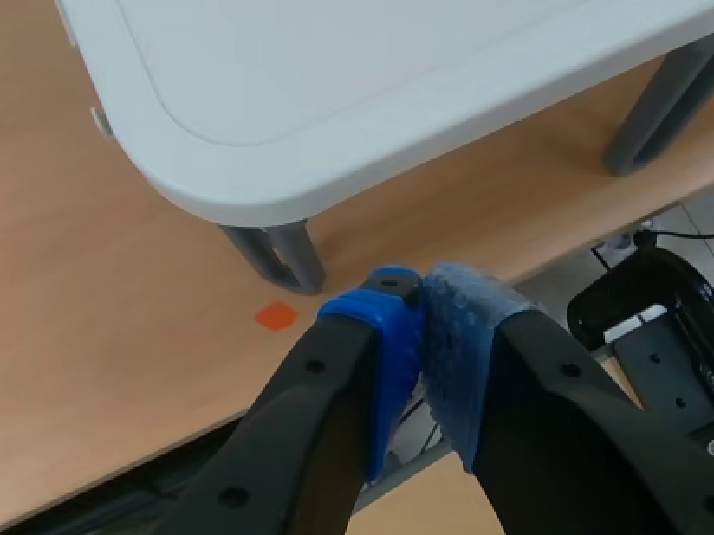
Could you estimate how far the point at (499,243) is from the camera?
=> ~464 mm
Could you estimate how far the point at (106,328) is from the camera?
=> ~465 mm
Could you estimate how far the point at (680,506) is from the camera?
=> ~66 mm
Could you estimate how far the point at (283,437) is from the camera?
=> ~78 mm
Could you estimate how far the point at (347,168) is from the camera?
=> ~249 mm
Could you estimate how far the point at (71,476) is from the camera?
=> ~443 mm
